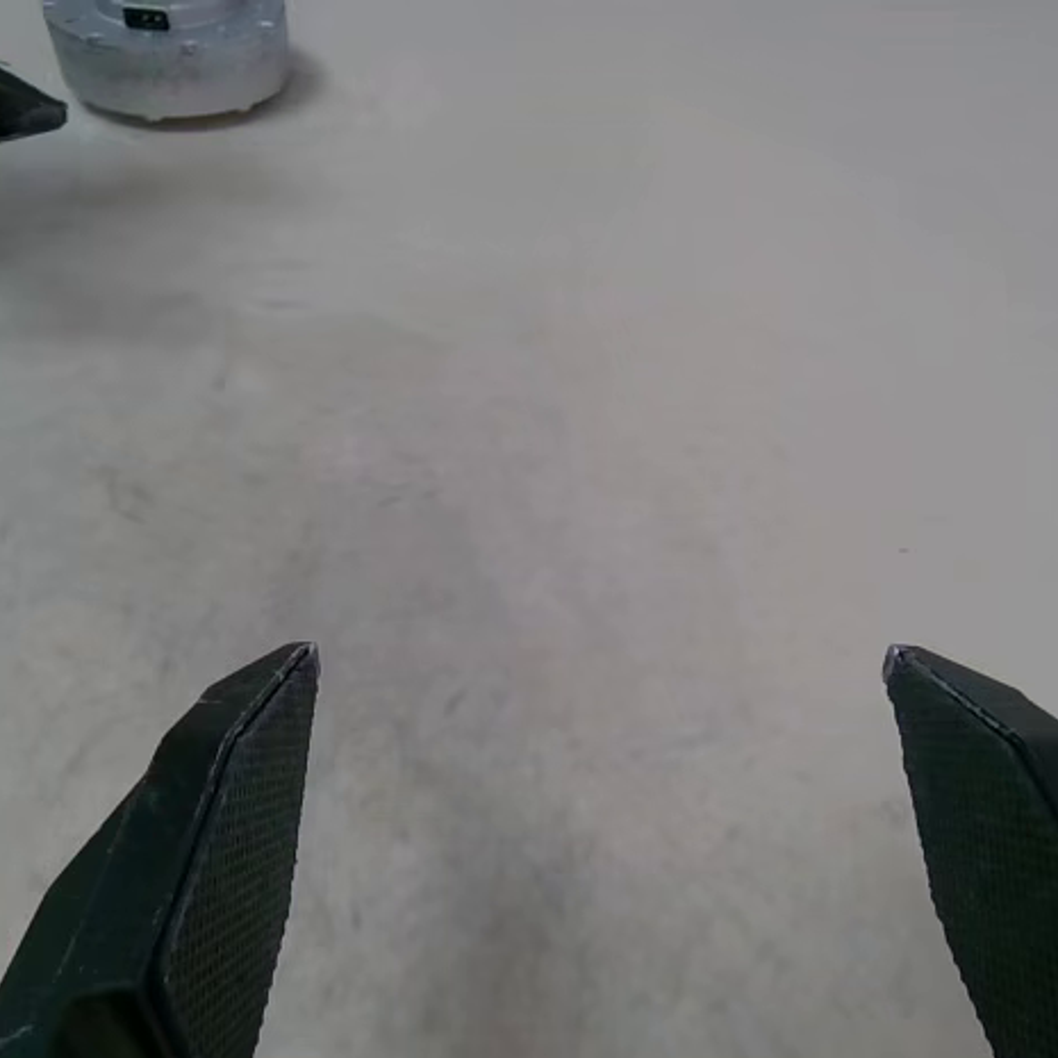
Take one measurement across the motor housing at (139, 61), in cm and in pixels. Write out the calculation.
Physical span ≈ 7.8 cm
Edges: (58, 61), (287, 61)
Span in the image = 287 - 58 = 229 px
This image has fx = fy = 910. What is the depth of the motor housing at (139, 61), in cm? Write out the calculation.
Depth = focal length · physical span / span in the image = 910 · 7.8 / 229 = 31.0 cm
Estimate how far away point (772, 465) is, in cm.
22.7
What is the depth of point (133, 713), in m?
0.170
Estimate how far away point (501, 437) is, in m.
0.228
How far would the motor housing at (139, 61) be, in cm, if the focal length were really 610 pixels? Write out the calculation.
Depth = focal length · physical span / span in the image = 610 · 7.8 / 229 = 20.8 cm
